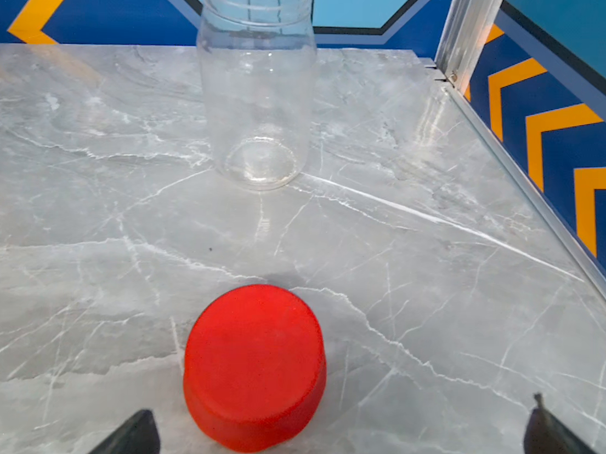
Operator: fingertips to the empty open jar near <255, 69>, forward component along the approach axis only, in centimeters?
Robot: 16.8 cm
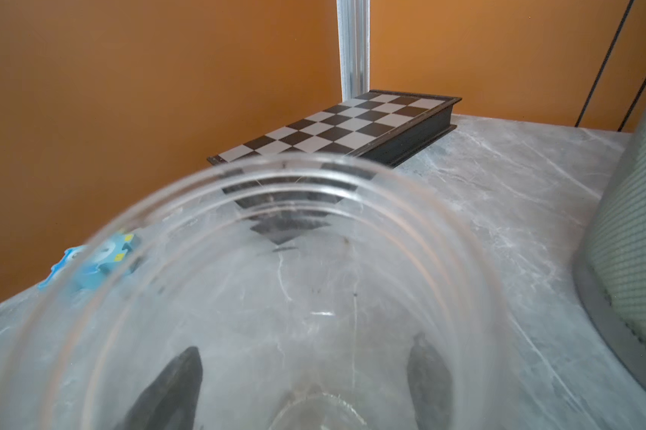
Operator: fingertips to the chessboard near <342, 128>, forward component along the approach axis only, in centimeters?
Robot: 28.5 cm
